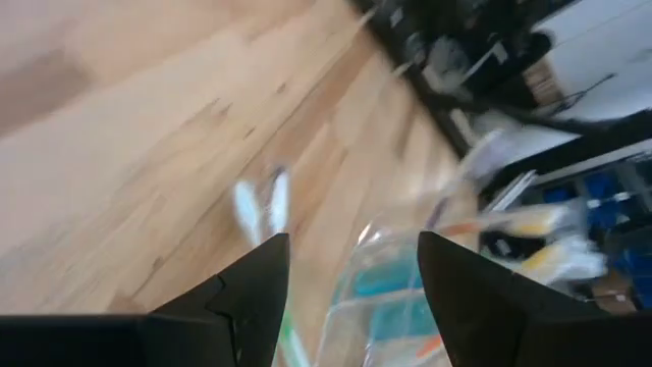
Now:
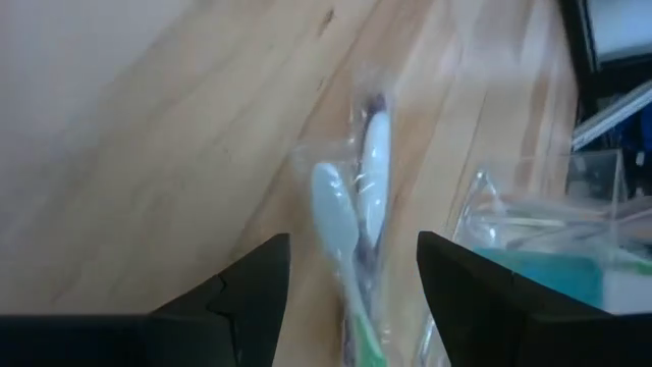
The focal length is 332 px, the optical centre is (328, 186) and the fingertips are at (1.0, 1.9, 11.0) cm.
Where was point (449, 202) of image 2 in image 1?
[344, 244]
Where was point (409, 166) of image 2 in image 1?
[307, 211]
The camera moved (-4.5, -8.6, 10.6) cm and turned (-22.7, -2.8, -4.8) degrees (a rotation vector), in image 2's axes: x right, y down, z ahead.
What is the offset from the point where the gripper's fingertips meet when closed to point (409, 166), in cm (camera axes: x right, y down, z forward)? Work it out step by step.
Same point in image 1: (307, 211)
Lens distortion: small
Without the rotation = (307, 211) rotated by (22.7, 2.8, 4.8) degrees = (326, 75)
Parallax in y = 75 − 166 = -91 px
Pixels from centre = 75 − 186 = -111 px
Depth = (focal length × move down − pixels from centre × move ahead) ÷ parallax = (332 × (-8.6) − (-111) × 10.6) ÷ (-91) = (-2855.2 − (-1176.6)) ÷ (-91) = -1678.6 ÷ (-91) = 18.4 cm
Right of the camera = (x − centre x) × depth ÷ focal length = (409 − 328) × 18.4 ÷ 332 = 4.5 cm
Down from the camera = (y − centre y) × depth ÷ focal length = (166 − 186) × 18.4 ÷ 332 = -1.1 cm
Offset = (right, down, depth) − fingertips = (4.5, -1.1, 18.4) − (1.0, 1.9, 11.0) = (3.5, -3.0, 7.4) cm
Is that point where the fingertips would close? no
